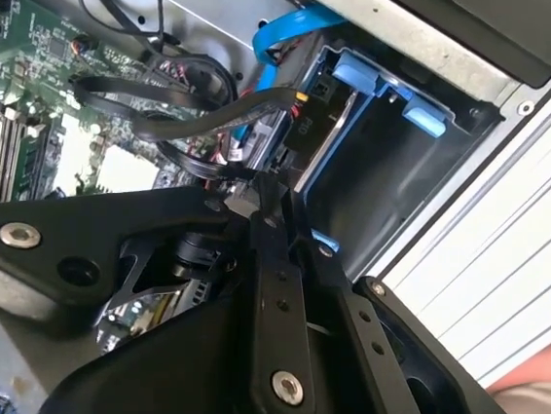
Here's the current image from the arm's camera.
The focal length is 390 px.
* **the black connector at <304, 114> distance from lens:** 16 cm.
